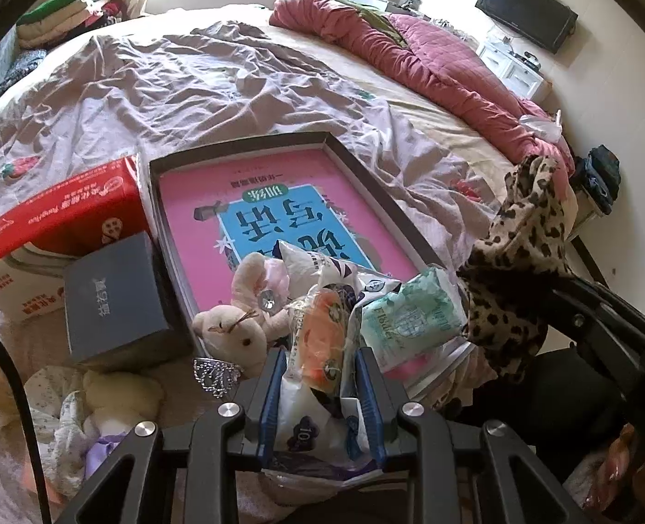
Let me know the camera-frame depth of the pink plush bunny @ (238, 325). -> Approximately 6.4 inches
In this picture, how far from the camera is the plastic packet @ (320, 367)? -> Approximately 3.9 inches
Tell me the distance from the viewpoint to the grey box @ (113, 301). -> Approximately 5.4 inches
